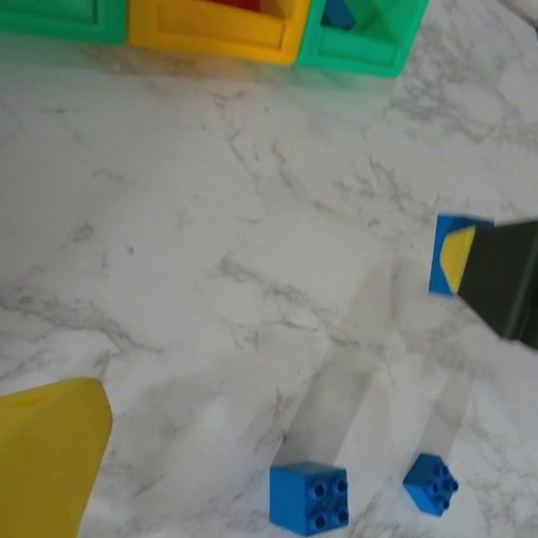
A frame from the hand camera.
The gripper should point straight at the orange-yellow bin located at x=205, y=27. How far must it move in each in-plane direction? Reply in plain English.
Jog 79 mm to the left and 69 mm up.

Am I to the right of the blue lego located at x=307, y=492, meaning I should slide left? True or false?
True

Tool tip moves 500 mm along its heading. Still short of the orange-yellow bin afterwards? True or false?
False

Looking at this wrist-camera photo, should the end effector go up or down to be pointed right at the blue lego located at x=307, y=492? Reply in plain English.
Camera frame says down.

